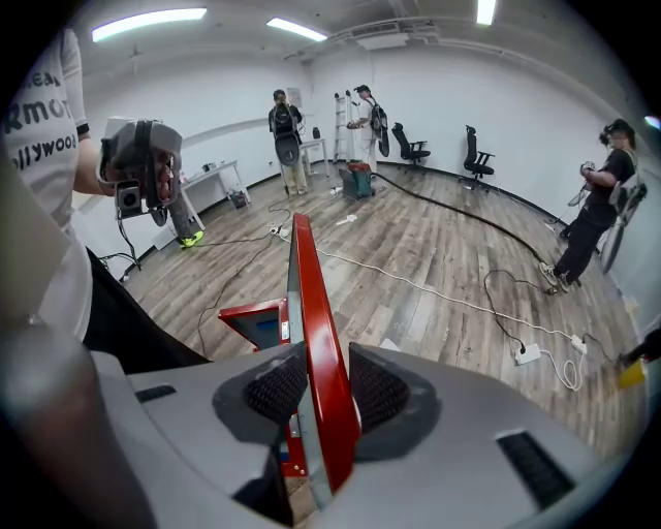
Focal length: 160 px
The distance between the lens and point x=350, y=258 is 1.18 m.
In camera coordinates, point x=247, y=219 has a depth of 1.97 m.
Point x=440, y=164 appears at a camera distance of 2.69 m.
The estimated depth of point x=351, y=286 from the camera is 0.99 m.
Measured from the camera, point x=223, y=294 is 1.07 m away.
The z-distance from the camera to point x=194, y=181 is 1.64 m.
